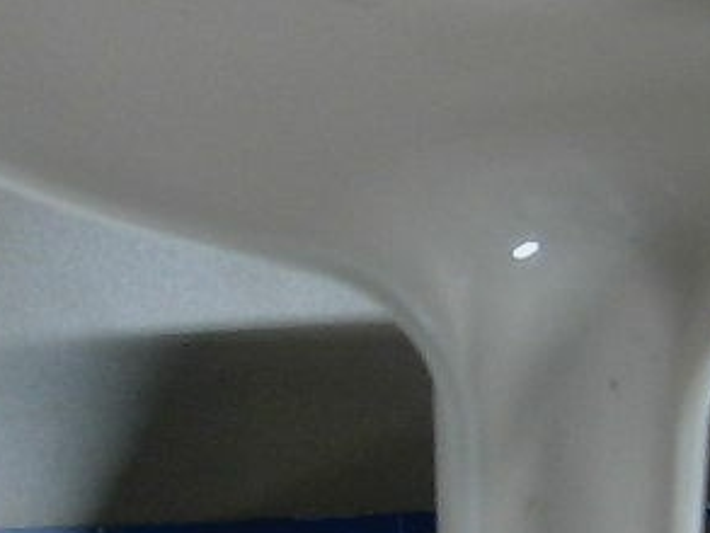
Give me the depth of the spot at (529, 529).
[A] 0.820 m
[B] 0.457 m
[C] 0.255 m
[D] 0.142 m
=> [D] 0.142 m
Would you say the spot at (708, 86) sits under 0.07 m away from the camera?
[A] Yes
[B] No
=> [B] No
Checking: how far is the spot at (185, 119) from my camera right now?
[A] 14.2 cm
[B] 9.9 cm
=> [A] 14.2 cm
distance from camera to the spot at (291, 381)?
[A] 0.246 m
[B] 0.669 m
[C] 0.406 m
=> [A] 0.246 m
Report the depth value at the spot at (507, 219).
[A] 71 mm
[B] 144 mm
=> [B] 144 mm
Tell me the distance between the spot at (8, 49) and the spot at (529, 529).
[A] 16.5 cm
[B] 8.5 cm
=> [B] 8.5 cm
